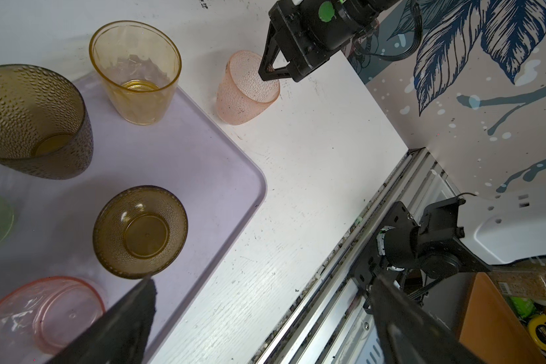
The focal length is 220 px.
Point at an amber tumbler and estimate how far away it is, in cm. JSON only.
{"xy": [117, 56], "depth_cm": 25.9}
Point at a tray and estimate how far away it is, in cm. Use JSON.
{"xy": [179, 154], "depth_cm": 30.7}
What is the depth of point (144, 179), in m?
0.281
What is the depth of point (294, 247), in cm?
34.0
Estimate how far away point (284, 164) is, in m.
0.380
